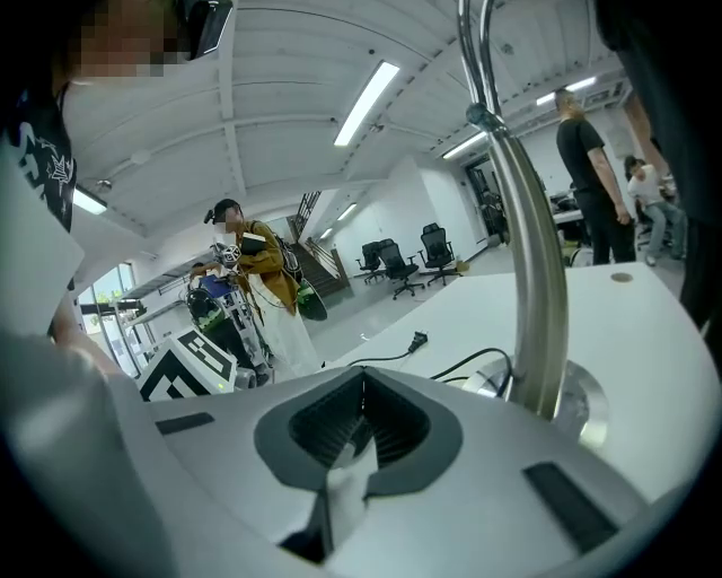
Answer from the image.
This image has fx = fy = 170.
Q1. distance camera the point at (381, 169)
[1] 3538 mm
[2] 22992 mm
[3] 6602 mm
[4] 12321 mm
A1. [1] 3538 mm

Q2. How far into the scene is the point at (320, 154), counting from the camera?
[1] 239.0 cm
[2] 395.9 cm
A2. [1] 239.0 cm

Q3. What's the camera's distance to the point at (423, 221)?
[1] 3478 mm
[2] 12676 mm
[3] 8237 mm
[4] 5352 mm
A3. [1] 3478 mm

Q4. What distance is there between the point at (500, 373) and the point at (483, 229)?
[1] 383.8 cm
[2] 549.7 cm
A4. [2] 549.7 cm

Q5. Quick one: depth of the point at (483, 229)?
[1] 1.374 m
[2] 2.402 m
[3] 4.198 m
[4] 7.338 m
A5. [3] 4.198 m

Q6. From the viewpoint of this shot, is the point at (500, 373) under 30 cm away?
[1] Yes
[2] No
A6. [1] Yes

